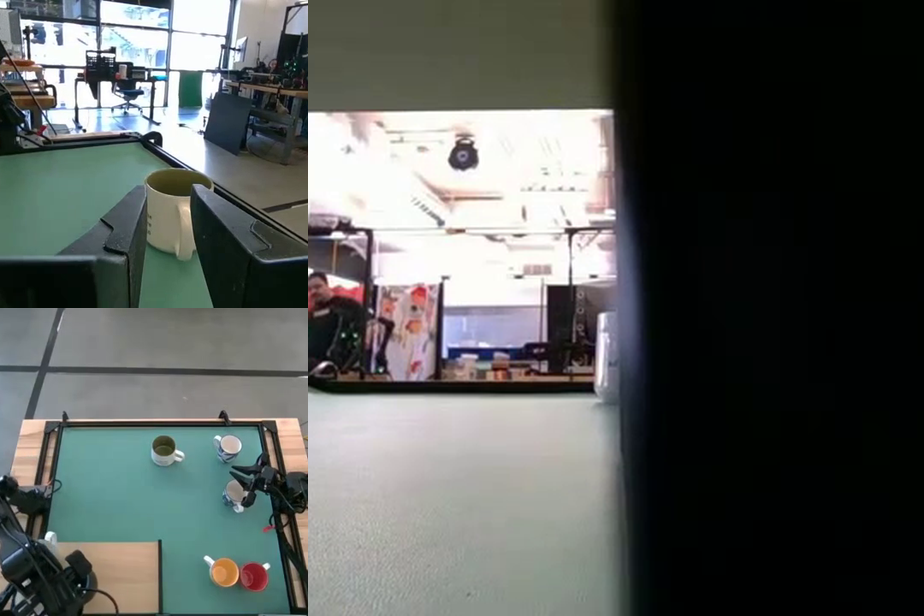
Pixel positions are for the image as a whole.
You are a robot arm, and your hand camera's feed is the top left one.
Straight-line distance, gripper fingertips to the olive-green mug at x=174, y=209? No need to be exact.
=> The gap is 25cm.
